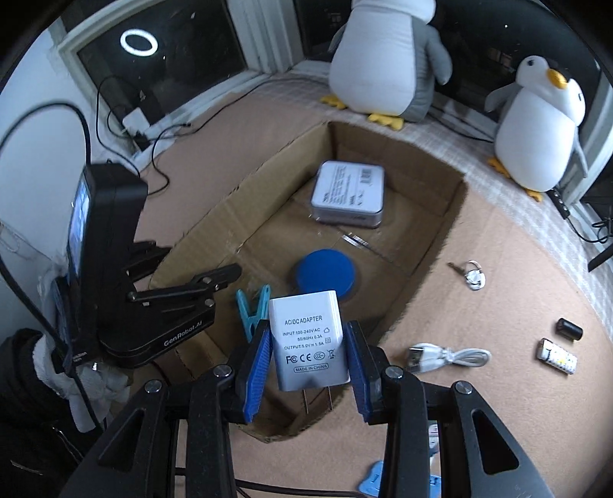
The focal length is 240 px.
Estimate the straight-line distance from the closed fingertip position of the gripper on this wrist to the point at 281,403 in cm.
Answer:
9.1

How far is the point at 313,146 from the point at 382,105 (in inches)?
6.42

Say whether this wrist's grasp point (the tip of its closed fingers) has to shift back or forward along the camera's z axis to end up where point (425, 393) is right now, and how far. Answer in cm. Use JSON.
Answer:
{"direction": "back", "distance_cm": 6.3}

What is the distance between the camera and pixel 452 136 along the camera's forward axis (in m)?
0.288

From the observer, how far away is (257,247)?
0.784 ft

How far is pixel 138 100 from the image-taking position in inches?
11.64

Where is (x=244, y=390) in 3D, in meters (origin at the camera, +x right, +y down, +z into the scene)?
(-0.021, 0.041, 0.069)

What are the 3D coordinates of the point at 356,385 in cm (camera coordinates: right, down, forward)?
(1.9, 4.7, 8.2)

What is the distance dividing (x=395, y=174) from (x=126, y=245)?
0.244 m

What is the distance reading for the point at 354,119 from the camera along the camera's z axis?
32.3cm

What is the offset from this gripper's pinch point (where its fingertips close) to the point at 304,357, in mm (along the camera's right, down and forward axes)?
(-3, 6, -26)

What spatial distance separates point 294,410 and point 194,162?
37.9cm

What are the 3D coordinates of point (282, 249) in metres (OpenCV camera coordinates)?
(-0.025, -0.016, 0.233)

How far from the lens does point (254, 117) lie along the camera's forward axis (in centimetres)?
36.8

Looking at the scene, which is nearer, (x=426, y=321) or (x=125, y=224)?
(x=125, y=224)

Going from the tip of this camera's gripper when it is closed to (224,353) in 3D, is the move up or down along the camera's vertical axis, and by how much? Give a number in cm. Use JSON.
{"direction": "down", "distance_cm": 4.4}

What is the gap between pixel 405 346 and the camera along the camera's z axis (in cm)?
18.1

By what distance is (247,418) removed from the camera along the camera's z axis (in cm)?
6.3

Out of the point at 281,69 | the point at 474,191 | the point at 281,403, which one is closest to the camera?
the point at 281,403

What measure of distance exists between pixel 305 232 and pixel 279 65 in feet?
1.779

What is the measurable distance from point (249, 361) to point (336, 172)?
0.204m

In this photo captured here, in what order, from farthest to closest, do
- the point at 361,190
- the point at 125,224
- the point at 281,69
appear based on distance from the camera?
the point at 281,69
the point at 361,190
the point at 125,224

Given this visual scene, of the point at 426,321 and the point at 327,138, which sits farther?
the point at 327,138

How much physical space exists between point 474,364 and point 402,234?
142 millimetres

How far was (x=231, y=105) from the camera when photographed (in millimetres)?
414

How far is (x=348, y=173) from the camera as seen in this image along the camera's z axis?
22.7cm

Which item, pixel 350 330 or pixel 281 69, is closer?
pixel 350 330
